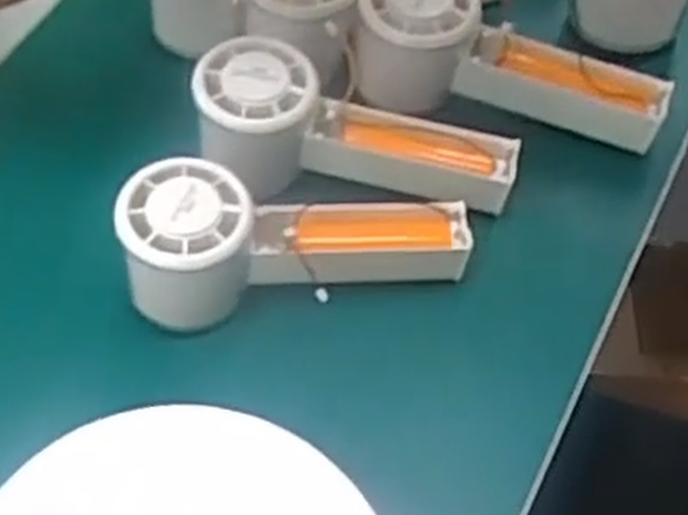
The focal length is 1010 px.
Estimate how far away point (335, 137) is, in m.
0.459
